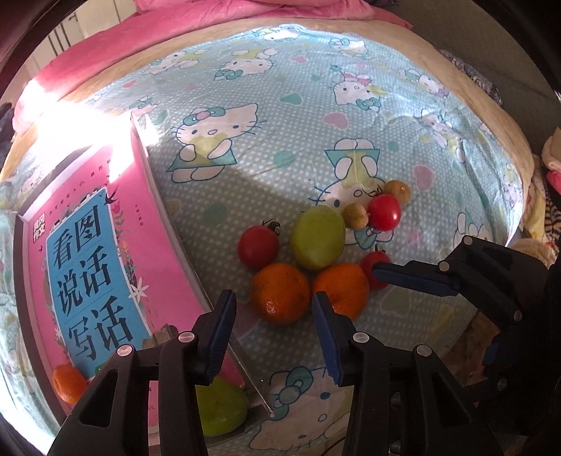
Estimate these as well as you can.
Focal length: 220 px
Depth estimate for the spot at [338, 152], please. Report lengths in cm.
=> 19.8 cm.
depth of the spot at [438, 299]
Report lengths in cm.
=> 14.9 cm.
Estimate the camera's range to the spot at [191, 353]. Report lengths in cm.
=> 7.0 cm.
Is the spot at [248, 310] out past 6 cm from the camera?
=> Yes.
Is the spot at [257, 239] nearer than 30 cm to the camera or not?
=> Yes.
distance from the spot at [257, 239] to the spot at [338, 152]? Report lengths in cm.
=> 12.7 cm.
